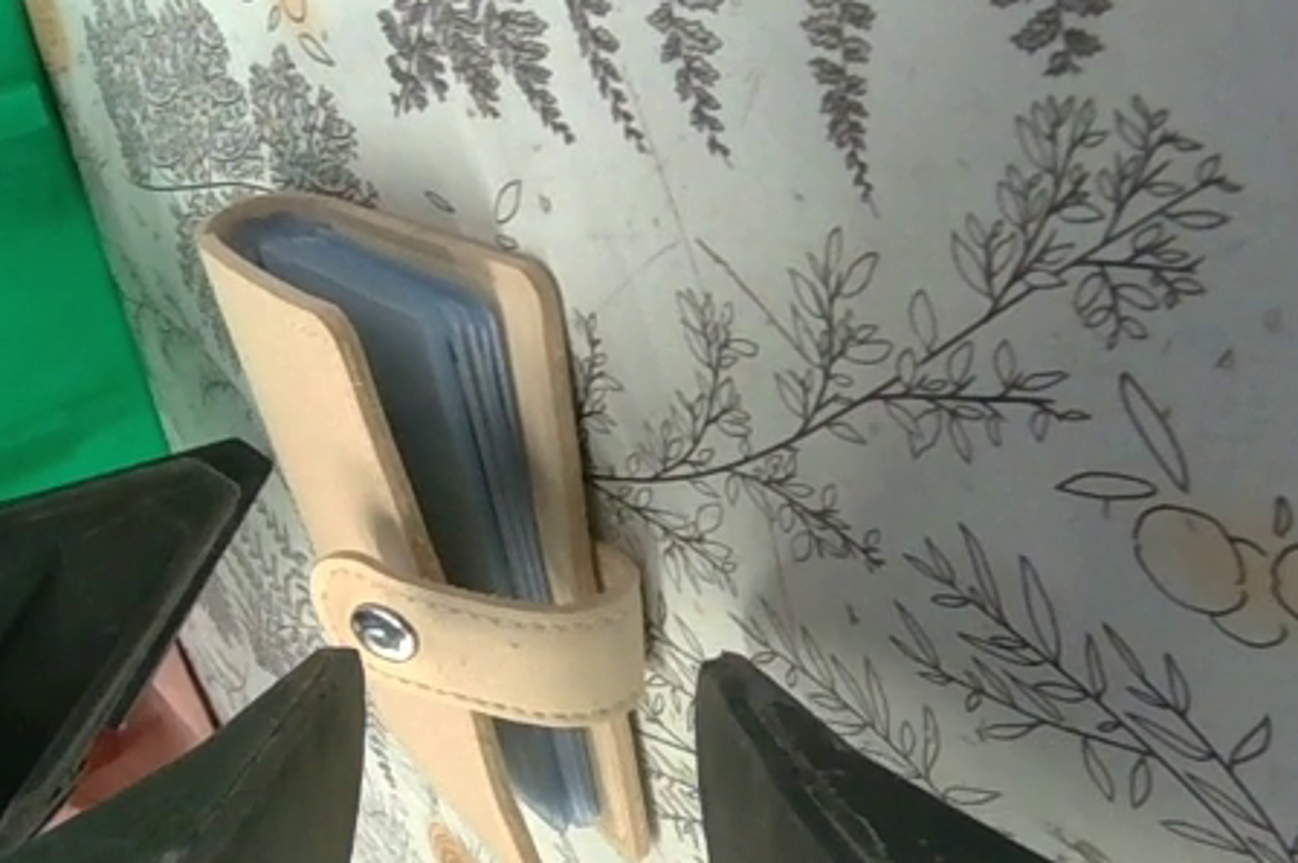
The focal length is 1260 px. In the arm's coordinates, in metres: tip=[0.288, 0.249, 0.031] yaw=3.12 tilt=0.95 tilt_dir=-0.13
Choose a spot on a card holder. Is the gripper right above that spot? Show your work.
Card holder: at (476, 655)
Spot straight below the gripper: (696, 582)
Error right in the image ~ -0.013 m
Error up in the image ~ -0.009 m
Image right, in the arm's axes = (cos(yaw), sin(yaw)) = (cos(3.12), sin(3.12)) = (-1.000, 0.022)
Image up, in the arm's axes = (-sin(yaw), cos(yaw)) = (-0.022, -1.000)
Move = error right * image right + error up * image up = -0.013 * (-1.000, 0.022) + (-0.009) * (-0.022, -1.000) = (0.013, 0.009) m
New position = tip + move = (0.288, 0.249) + (0.013, 0.009) = (0.301, 0.258) m
Distance to move = sqrt(0.013**2 + 0.009**2) = 0.016 m
Lined up (within 0.02 m)? 0.016 < 0.02, so yes
